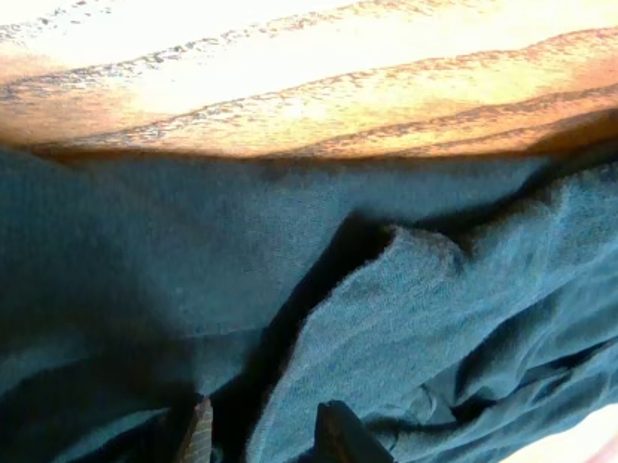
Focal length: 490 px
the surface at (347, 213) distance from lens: 12.8 centimeters
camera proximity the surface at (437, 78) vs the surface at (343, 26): The surface at (343, 26)
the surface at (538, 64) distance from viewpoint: 14.1 centimeters
